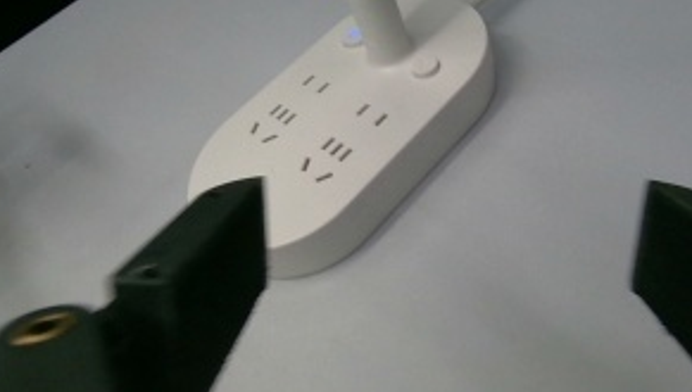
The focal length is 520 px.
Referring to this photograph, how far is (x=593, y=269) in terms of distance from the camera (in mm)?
197

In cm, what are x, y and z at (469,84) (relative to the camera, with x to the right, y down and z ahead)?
(5.9, -5.3, 23.8)

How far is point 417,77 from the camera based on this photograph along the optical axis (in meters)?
0.25

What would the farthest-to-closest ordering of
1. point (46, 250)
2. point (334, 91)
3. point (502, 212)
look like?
point (46, 250) > point (334, 91) > point (502, 212)

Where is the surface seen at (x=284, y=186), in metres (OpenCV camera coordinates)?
(-0.027, -0.005, 0.240)

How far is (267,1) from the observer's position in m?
0.39

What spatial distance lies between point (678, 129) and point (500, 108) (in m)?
0.08

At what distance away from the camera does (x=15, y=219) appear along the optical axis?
1.149ft

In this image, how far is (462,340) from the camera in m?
0.20

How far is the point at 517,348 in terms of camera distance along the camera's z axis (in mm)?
193

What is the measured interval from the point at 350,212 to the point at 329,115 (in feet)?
0.19

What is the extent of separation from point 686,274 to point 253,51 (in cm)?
32.8

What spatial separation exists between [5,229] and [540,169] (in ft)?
1.07

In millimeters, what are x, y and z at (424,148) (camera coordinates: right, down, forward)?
(37, -22, 238)

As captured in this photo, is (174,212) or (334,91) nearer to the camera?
(334,91)

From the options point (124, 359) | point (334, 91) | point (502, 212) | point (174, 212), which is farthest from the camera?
point (174, 212)

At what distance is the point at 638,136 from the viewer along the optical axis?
220mm

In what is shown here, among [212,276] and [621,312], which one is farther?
[621,312]

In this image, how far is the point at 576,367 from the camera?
0.596ft

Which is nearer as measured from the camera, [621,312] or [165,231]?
[165,231]

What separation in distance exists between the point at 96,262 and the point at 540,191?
241 millimetres

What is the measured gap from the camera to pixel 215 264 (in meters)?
0.08

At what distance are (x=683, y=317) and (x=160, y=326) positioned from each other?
0.265 feet
